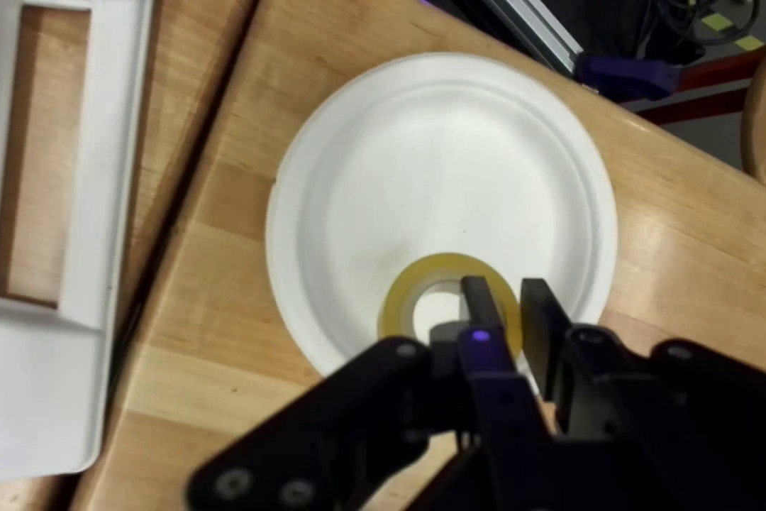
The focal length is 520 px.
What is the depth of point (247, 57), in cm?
21.0
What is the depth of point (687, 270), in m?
0.288
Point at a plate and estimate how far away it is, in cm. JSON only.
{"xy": [454, 163], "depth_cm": 22.7}
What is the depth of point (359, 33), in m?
0.222
